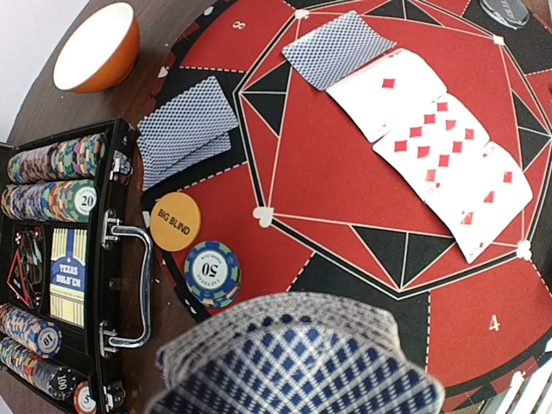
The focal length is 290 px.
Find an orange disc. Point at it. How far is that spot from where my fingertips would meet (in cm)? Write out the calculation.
Where the fingertips would meet: at (286, 363), depth: about 9.3 cm
Orange disc: at (175, 222), depth: about 22.2 cm
Forward = object depth - fingertip depth = 22.2 - 9.3 = 12.9 cm
Right of the fingertips: about -8.8 cm
Down from the fingertips: about -4.7 cm
Distance = sqrt(forward^2 + right^2 + down^2) = sqrt(12.9^2 + (-8.8)^2 + (-4.7)^2) = 16.3 cm
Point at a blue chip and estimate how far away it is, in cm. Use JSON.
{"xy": [212, 272], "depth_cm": 18.9}
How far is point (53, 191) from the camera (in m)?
0.216
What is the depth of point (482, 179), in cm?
18.1
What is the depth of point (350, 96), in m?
0.210
